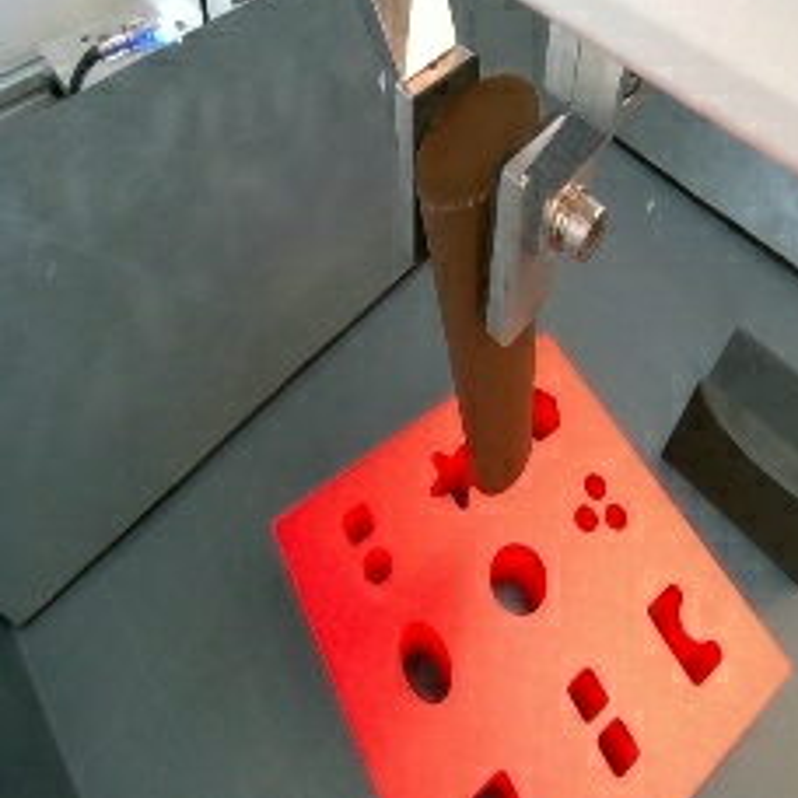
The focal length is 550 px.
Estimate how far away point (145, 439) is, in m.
0.398
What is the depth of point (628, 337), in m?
0.496
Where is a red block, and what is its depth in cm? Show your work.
Pixel: (523, 652)
Opposite edges: (361, 748), (683, 519)
Apparent size = sqrt((683 - 361)**2 + (748 - 519)**2) = 395 px
Real size ~ 22.9 cm
Distance from the camera = focal length * real size / apparent size = 550 * 22.9 / 395 = 31.9 cm
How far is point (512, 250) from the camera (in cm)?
11.6
